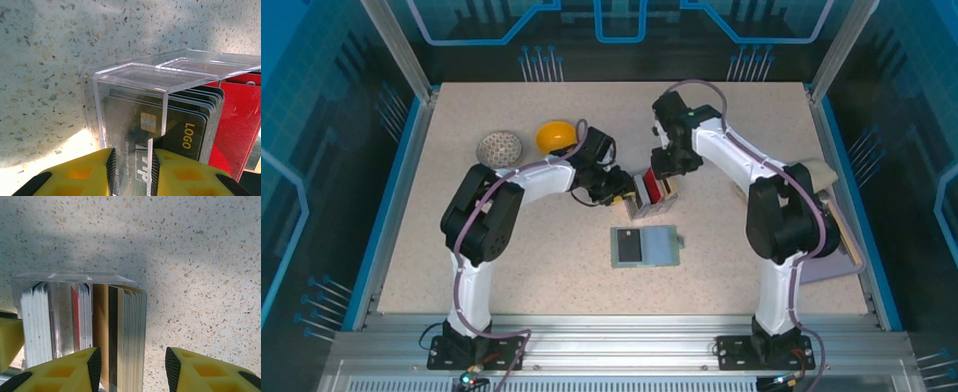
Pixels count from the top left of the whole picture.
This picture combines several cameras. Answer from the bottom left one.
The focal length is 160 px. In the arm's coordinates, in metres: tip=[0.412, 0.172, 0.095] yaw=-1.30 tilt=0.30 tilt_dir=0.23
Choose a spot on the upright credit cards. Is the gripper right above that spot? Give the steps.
Upright credit cards: at (122, 318)
Spot straight below the gripper: (133, 348)
Gap right in the image ≈ -0.007 m
Gap up in the image ≈ 0.020 m
Image right, in the arm's axes = (cos(yaw), sin(yaw)) = (cos(-1.30), sin(-1.30)) = (0.267, -0.964)
Image up, in the arm's axes = (-sin(yaw), cos(yaw)) = (0.964, 0.267)
Move = gap right × image right + gap up × image up = -0.007 × (0.267, -0.964) + 0.020 × (0.964, 0.267) = (0.017, 0.012) m
New position = tip + move = (0.412, 0.172) + (0.017, 0.012) = (0.429, 0.184) m
Length of the move = √(0.017² + 0.012²) = 0.021 m
Lined up (within 0.02 m)? 0.021 ≥ 0.02, so no
